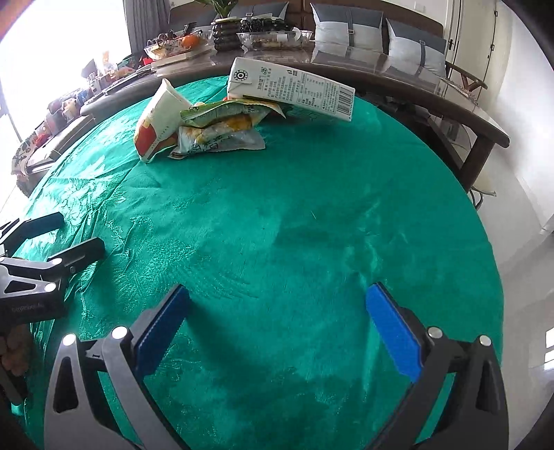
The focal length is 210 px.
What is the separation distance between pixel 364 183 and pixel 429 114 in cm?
86.3

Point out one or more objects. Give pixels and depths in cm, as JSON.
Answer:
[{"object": "shiny green patterned cloth", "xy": [311, 215], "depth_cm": 13.8}, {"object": "barcode", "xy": [344, 102], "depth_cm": 16.6}]

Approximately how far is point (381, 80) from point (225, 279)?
42.7 centimetres

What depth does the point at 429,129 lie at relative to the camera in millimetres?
597

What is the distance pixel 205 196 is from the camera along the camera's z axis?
0.150 meters

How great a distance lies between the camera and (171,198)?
0.150 meters

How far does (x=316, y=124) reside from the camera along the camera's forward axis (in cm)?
21.0

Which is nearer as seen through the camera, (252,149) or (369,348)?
(369,348)

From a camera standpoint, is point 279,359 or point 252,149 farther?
point 252,149

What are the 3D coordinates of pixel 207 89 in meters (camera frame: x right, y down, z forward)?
(-0.121, -0.247, 0.300)

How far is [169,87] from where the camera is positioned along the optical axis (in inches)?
5.44

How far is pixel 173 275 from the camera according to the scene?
0.114m

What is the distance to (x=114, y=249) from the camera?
0.406 feet

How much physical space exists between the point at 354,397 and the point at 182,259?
12.3 centimetres

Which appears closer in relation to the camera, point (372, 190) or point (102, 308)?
point (102, 308)

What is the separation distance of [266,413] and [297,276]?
7.5 centimetres

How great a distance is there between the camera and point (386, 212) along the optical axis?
0.139 metres

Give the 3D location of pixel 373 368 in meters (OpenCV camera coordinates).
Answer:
(0.049, 0.070, 0.083)
